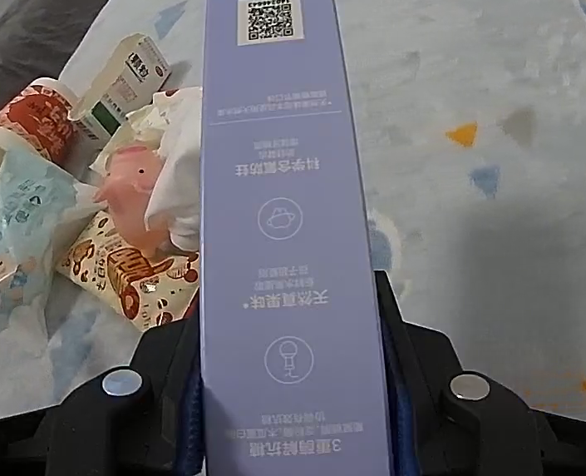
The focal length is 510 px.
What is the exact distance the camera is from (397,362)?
0.289ft

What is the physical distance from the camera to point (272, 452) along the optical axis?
0.273 feet

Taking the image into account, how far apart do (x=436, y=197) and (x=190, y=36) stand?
0.860ft

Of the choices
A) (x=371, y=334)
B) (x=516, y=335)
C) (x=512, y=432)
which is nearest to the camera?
(x=512, y=432)

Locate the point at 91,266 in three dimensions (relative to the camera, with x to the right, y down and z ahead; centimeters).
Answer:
(-10.6, 1.7, 25.6)

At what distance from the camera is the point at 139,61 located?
334mm

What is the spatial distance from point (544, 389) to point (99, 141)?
302 millimetres

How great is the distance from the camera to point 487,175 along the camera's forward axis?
21.5 centimetres

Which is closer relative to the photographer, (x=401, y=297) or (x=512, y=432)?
(x=512, y=432)

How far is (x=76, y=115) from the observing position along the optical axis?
0.312m

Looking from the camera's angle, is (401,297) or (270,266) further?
(401,297)

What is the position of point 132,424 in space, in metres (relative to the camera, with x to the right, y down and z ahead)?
(-0.025, 0.031, 0.076)

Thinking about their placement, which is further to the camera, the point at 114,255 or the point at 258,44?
the point at 114,255

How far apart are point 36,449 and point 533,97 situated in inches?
9.62

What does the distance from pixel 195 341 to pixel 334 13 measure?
0.078m

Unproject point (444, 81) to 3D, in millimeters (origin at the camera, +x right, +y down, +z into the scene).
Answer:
(80, -81, 253)

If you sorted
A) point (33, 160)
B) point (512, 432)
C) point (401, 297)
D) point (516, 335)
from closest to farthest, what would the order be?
1. point (512, 432)
2. point (516, 335)
3. point (401, 297)
4. point (33, 160)

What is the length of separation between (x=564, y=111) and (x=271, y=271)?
0.189 metres

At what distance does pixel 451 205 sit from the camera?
0.215 meters

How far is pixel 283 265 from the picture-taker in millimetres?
95

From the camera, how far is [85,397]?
0.249 ft

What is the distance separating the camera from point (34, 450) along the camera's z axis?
0.069m
